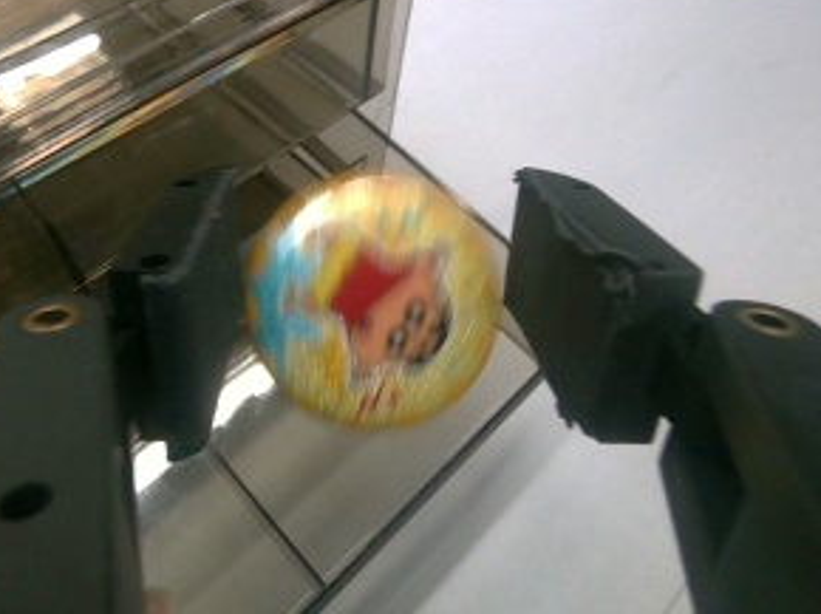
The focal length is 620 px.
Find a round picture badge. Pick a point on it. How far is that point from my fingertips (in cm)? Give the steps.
Where the fingertips would meet: at (361, 248), depth ≈ 10.8 cm
Round picture badge: at (372, 292), depth ≈ 9.5 cm
Ahead = object depth - fingertip depth = 9.5 - 10.8 = -1.3 cm
Right of the fingertips ≈ 0.1 cm
Down from the fingertips ≈ 0.7 cm
Total distance = sqrt(ahead^2 + right^2 + down^2) = sqrt((-1.3)^2 + 0.1^2 + 0.7^2) = 1.5 cm
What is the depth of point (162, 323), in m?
0.079
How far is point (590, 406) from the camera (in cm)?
8.4
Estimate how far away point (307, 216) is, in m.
0.096
